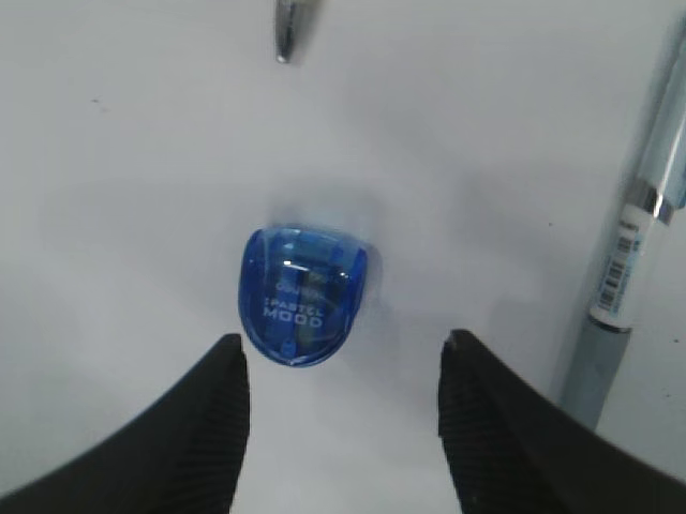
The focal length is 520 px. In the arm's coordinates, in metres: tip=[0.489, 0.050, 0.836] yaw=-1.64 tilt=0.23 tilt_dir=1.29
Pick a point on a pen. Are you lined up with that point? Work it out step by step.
Pen: pixel (640, 241)
Where the gripper would land: (366, 277)
Offset right in the picture ≈ 0.072 m
Offset up in the picture ≈ 0.015 m
Picture right, in the arm's axes = (cos(yaw), sin(yaw)) = (cos(-1.64), sin(-1.64)) = (-0.069, -0.998)
Picture up, in the arm's axes = (-sin(yaw), cos(yaw)) = (0.998, -0.069)
Move = offset right * picture right + offset up * picture up = 0.072 * (-0.069, -0.998) + 0.015 * (0.998, -0.069) = (0.010, -0.073) m
Target = tip + move = (0.489, 0.050) + (0.010, -0.073) = (0.499, -0.023) m
Length of the move = sqrt(0.010^2 + (-0.073)^2) = 0.074 m
Lined up (within 0.02 m)? 0.074 >= 0.02, so no
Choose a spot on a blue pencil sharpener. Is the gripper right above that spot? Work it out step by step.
Blue pencil sharpener: pixel (302, 297)
Where the gripper would land: (366, 277)
Offset right in the picture ≈ -0.017 m
Offset up in the picture ≈ -0.004 m
Picture right, in the arm's axes = (cos(yaw), sin(yaw)) = (cos(-1.64), sin(-1.64)) = (-0.069, -0.998)
Picture up, in the arm's axes = (-sin(yaw), cos(yaw)) = (0.998, -0.069)
Move = offset right * picture right + offset up * picture up = -0.017 * (-0.069, -0.998) + (-0.004) * (0.998, -0.069) = (-0.003, 0.017) m
Target = tip + move = (0.489, 0.050) + (-0.003, 0.017) = (0.486, 0.067) m
Length of the move = sqrt((-0.003)^2 + 0.017^2) = 0.017 m
Lined up (within 0.02 m)? 0.017 < 0.02, so yes
